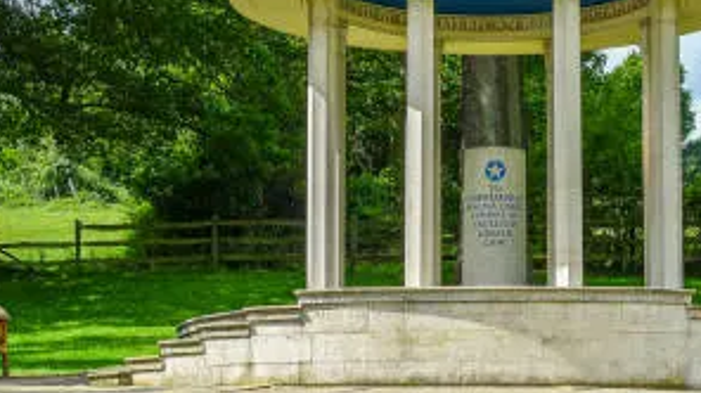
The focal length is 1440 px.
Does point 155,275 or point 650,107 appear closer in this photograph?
point 650,107

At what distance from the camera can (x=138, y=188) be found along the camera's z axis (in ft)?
119

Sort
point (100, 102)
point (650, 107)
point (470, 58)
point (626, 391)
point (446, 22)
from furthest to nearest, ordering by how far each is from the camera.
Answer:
point (100, 102) > point (470, 58) > point (446, 22) > point (650, 107) > point (626, 391)

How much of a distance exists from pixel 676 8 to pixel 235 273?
18.3 metres

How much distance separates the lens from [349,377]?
1269 centimetres

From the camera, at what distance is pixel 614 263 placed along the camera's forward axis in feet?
106

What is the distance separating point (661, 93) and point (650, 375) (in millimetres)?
3903

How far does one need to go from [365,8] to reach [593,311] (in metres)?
6.20

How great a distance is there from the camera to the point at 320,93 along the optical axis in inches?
604

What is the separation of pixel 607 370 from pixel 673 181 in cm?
323

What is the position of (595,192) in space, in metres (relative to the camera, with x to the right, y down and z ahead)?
(5.75, -0.08, 33.65)

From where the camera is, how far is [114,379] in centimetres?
1477

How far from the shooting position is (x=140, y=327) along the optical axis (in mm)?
22586

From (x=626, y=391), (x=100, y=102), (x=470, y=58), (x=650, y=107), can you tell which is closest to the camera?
(x=626, y=391)

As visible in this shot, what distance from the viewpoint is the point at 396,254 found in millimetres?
32896

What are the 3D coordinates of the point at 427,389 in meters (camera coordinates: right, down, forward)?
(0.64, 1.62, 12.03)

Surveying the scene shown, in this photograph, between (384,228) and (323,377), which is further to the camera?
(384,228)

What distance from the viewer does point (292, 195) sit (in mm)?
38333

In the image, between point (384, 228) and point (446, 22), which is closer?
point (446, 22)

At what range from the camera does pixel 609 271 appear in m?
32.2

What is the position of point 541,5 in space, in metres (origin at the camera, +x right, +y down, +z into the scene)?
(2.41, -2.41, 18.18)

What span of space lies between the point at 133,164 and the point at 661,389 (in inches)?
987

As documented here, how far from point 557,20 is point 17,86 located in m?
18.0
